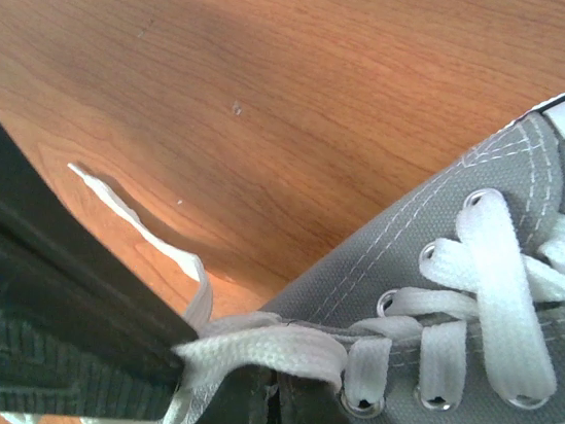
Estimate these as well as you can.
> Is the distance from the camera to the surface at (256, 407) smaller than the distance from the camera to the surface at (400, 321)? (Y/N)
Y
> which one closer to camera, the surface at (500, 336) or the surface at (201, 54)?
the surface at (500, 336)
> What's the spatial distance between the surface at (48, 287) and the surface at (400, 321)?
6.9 centimeters
